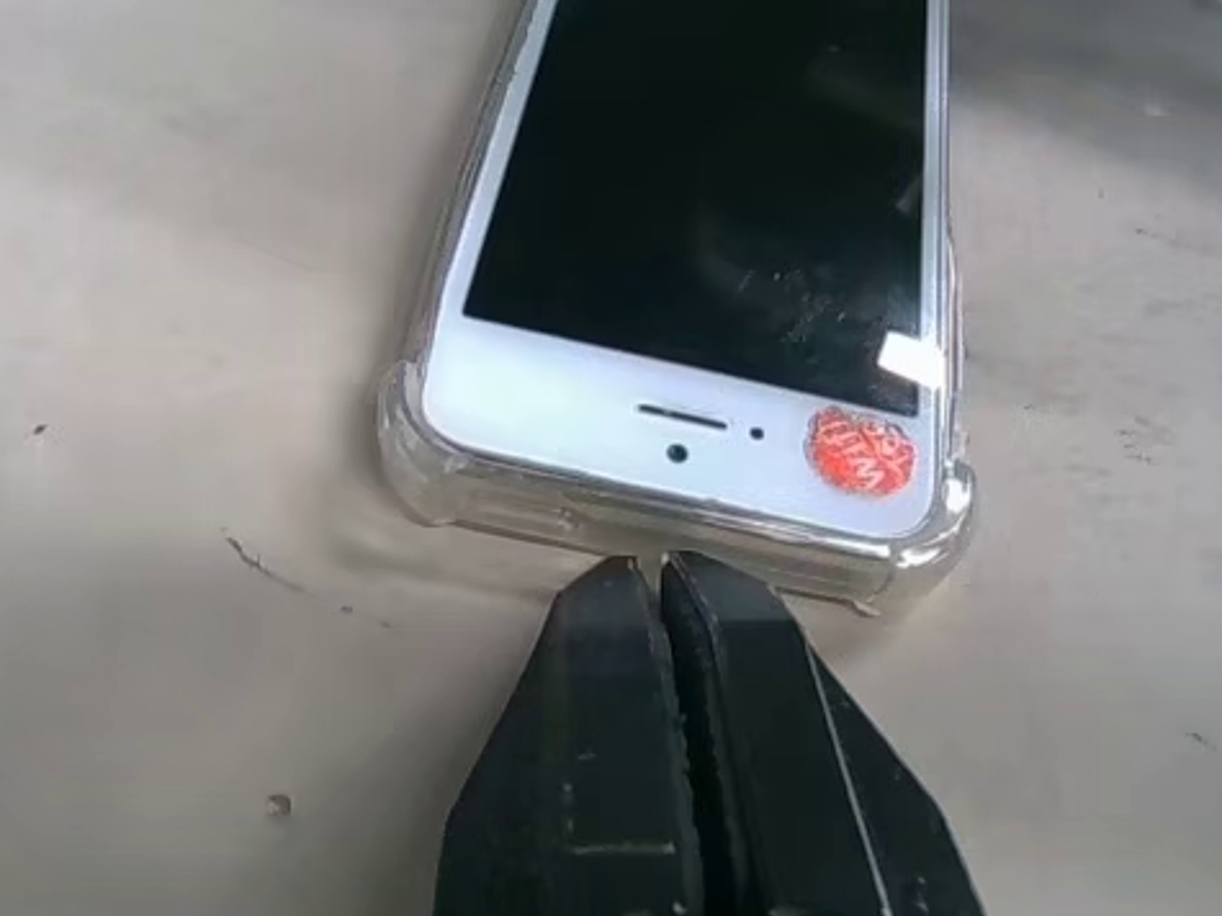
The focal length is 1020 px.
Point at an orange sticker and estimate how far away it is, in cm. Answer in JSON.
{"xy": [863, 456], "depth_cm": 10.8}
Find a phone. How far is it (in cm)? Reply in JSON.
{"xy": [693, 289], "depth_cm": 11.6}
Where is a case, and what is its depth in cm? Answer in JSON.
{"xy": [446, 482], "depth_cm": 10.4}
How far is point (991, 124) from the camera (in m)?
0.145
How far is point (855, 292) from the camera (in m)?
0.118
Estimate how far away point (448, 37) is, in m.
0.142
